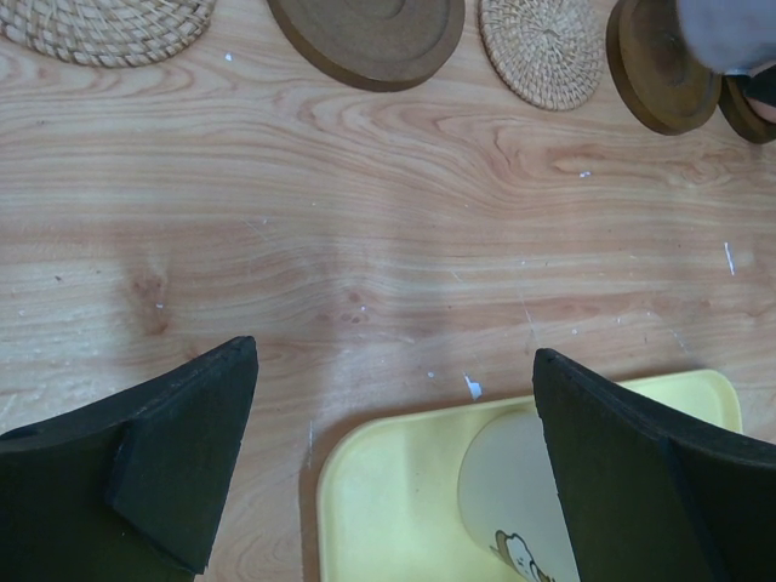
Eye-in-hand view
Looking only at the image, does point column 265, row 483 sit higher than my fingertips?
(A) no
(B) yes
A
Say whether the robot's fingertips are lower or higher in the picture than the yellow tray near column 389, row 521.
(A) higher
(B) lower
A
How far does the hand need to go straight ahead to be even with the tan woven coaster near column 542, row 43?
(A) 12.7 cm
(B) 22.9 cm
B
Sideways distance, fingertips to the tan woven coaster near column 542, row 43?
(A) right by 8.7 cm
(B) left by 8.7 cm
A
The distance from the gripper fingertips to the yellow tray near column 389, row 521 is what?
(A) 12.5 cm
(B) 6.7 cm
A
